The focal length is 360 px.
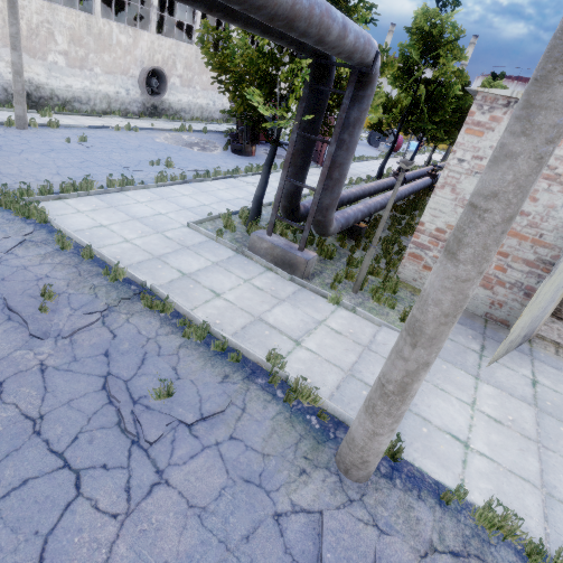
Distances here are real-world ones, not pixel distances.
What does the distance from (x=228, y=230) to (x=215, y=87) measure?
80.2 ft

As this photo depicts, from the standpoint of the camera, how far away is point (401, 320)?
8.55 m

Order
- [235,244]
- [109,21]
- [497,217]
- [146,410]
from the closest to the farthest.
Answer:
[497,217] < [146,410] < [235,244] < [109,21]

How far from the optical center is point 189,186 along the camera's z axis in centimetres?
1356

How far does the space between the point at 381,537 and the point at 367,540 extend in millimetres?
162

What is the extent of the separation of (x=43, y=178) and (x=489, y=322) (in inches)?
536

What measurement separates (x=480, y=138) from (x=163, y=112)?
24261 mm

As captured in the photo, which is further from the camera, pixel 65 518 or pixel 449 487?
pixel 449 487

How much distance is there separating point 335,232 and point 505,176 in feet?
23.1

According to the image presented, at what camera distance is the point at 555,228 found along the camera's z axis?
855cm

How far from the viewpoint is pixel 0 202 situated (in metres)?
8.32

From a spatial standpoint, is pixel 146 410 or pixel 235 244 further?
pixel 235 244

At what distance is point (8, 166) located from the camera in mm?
10819

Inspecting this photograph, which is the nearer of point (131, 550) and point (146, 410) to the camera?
point (131, 550)

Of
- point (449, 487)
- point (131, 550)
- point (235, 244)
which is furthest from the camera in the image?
point (235, 244)

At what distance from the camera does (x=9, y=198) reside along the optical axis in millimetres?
8315

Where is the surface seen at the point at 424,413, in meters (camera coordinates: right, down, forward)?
(2.30, 2.13, 6.17)

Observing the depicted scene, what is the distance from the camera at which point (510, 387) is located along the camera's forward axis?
746cm

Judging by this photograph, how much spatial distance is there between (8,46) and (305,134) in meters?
18.6

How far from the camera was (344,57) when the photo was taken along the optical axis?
635cm

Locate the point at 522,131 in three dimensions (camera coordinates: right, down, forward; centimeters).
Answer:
(182, -116, 284)

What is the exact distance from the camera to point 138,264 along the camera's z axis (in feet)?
25.5

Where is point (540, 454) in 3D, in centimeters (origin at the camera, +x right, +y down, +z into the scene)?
(400, 268, 608)
